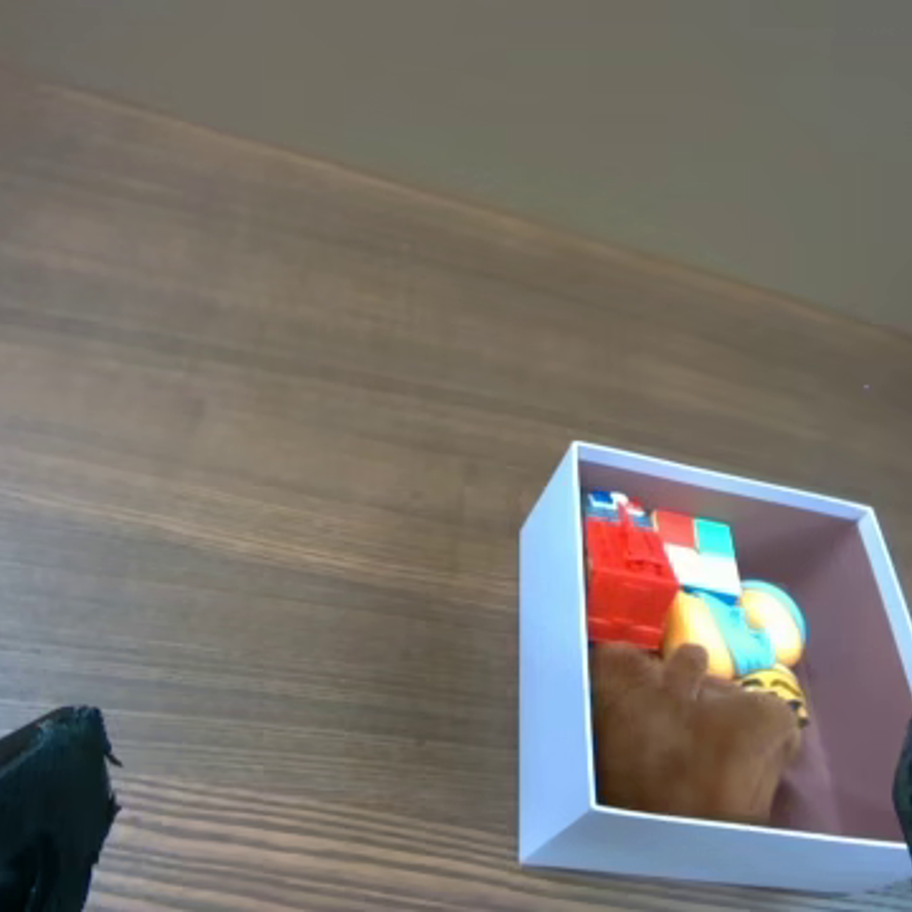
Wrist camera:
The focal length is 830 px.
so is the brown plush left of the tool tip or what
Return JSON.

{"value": false}

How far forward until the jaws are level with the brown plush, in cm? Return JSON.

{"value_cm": 20.4}

